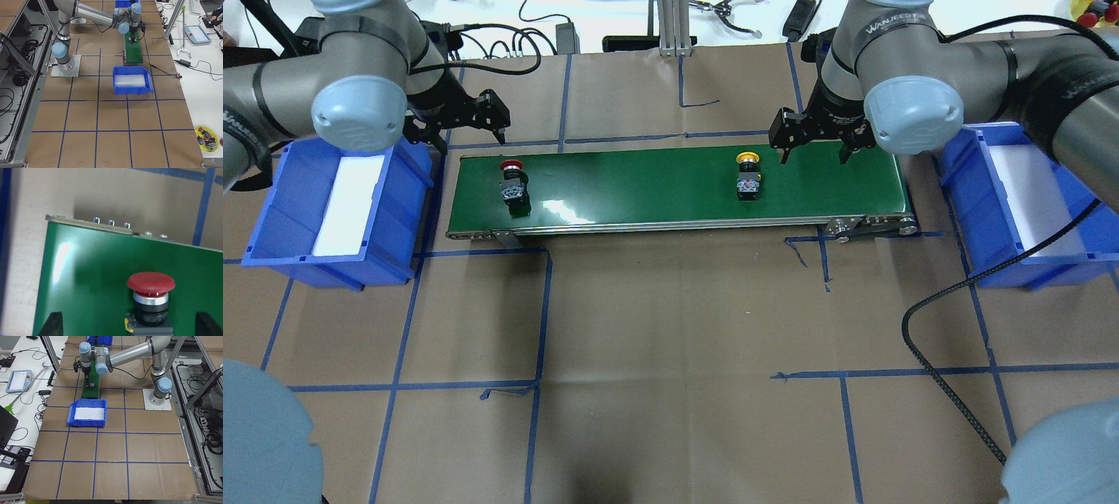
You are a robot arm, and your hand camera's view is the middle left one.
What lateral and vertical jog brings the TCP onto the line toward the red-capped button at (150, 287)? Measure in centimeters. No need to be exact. right: 2 cm, up: 1 cm
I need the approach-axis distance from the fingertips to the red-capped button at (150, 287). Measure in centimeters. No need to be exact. ~3 cm
